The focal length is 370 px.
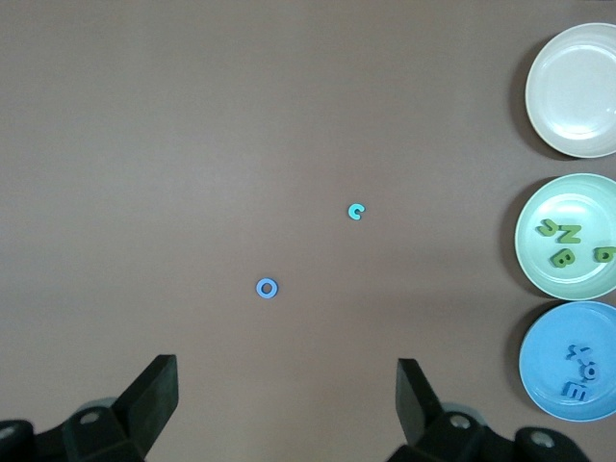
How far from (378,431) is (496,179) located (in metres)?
0.460

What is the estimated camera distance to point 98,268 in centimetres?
61.4

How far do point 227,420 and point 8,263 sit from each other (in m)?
0.451

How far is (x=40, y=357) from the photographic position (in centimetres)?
62.6

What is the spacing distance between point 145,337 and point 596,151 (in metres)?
0.780

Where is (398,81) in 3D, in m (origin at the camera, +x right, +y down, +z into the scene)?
(0.139, -0.243, 0.586)

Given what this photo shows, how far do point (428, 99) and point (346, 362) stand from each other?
1.461 feet

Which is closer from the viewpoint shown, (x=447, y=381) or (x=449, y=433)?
(x=449, y=433)

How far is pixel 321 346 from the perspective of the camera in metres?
0.617

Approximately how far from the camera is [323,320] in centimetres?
61.4

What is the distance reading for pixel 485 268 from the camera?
605 mm

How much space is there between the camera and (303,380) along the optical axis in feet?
2.040

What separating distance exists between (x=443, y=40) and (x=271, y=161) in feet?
1.079

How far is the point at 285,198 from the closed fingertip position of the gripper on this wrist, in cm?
45.5

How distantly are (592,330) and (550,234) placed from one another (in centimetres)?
17.4

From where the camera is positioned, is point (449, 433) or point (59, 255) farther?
point (59, 255)

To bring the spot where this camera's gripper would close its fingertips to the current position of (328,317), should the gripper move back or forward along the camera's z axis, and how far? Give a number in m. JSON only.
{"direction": "forward", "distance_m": 0.450}

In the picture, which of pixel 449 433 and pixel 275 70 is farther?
pixel 275 70

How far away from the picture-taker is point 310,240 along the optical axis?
60.6 centimetres

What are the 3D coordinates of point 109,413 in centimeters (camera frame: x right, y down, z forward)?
(-6.0, 5.3, 11.1)

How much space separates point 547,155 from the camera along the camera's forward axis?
0.591m

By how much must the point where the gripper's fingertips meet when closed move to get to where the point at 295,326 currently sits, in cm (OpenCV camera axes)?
(-1.6, 8.9, 45.2)

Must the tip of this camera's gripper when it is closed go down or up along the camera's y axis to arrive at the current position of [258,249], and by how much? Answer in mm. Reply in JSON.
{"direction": "up", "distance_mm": 39}

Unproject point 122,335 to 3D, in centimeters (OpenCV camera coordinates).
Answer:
(-31.6, 16.8, 62.1)

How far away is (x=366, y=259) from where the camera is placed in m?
0.607
